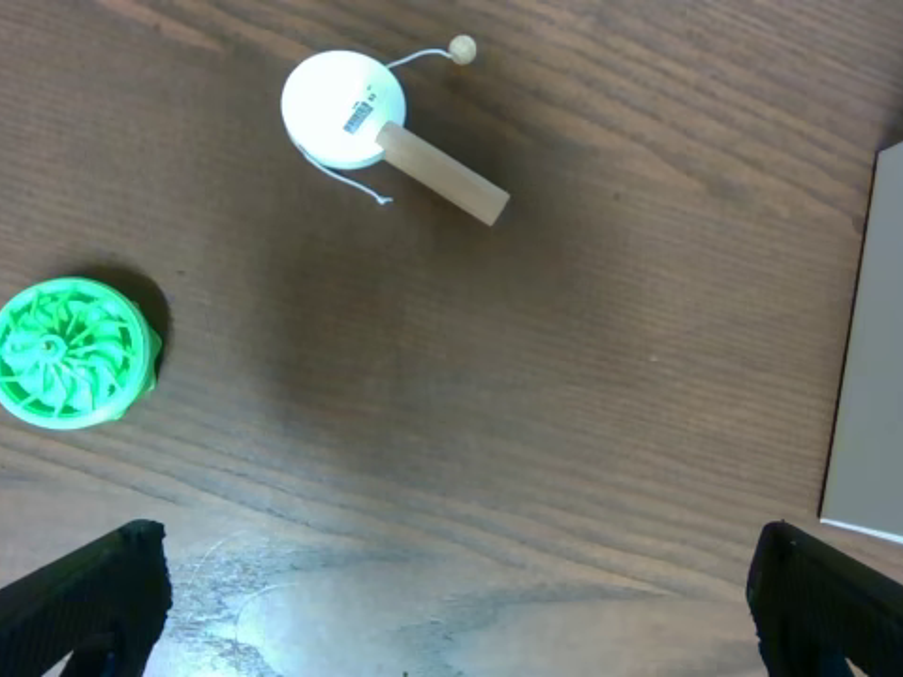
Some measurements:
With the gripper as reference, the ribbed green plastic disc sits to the left.
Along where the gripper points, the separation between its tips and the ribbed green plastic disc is eleven centimetres.
